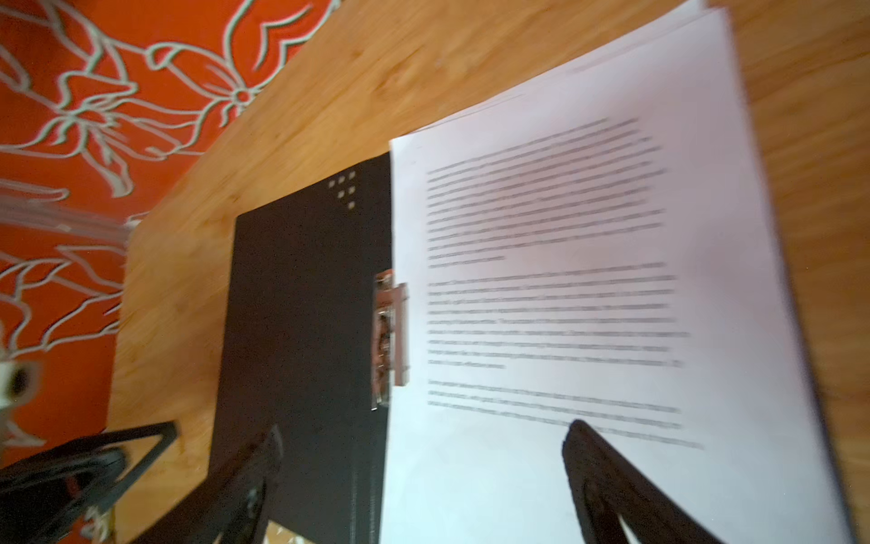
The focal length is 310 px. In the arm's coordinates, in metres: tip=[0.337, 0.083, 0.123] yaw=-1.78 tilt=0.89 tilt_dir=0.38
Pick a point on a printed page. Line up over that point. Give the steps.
Printed page: at (587, 261)
Where the gripper would land: (524, 390)
Gap right in the image ≈ 0.042 m
Gap up in the image ≈ 0.067 m
Image right, in the arm's axes = (cos(yaw), sin(yaw)) = (cos(-1.78), sin(-1.78)) = (-0.208, -0.978)
Image up, in the arm's axes = (-sin(yaw), cos(yaw)) = (0.978, -0.208)
Move = gap right * image right + gap up * image up = 0.042 * (-0.208, -0.978) + 0.067 * (0.978, -0.208) = (0.057, -0.055) m
Goal = tip + move = (0.337, 0.083) + (0.057, -0.055) = (0.394, 0.028) m
Distance to move = sqrt(0.057^2 + (-0.055)^2) = 0.079 m
Lined up already (within 0.02 m)? 0.079 >= 0.02, so no
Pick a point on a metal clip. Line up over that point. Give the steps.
Metal clip: at (388, 320)
Where the gripper would land: (524, 390)
Gap right in the image ≈ -0.104 m
Gap up in the image ≈ 0.042 m
Image right, in the arm's axes = (cos(yaw), sin(yaw)) = (cos(-1.78), sin(-1.78)) = (-0.208, -0.978)
Image up, in the arm's axes = (-sin(yaw), cos(yaw)) = (0.978, -0.208)
Move = gap right * image right + gap up * image up = -0.104 * (-0.208, -0.978) + 0.042 * (0.978, -0.208) = (0.063, 0.093) m
Goal = tip + move = (0.337, 0.083) + (0.063, 0.093) = (0.400, 0.176) m
Distance to move = sqrt(0.063^2 + 0.093^2) = 0.112 m
Lined up already (within 0.02 m)? 0.112 >= 0.02, so no
